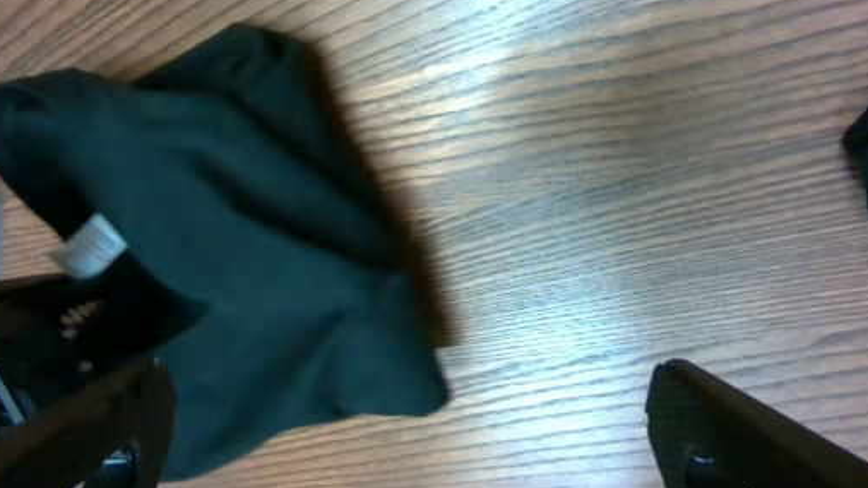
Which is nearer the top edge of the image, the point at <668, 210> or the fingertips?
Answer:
The point at <668, 210>
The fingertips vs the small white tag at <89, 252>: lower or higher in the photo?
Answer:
Lower
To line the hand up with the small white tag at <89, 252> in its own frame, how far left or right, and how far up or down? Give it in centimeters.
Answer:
Left 16.1 cm; down 7.5 cm
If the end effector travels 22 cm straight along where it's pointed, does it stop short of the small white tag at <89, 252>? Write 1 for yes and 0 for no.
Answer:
0
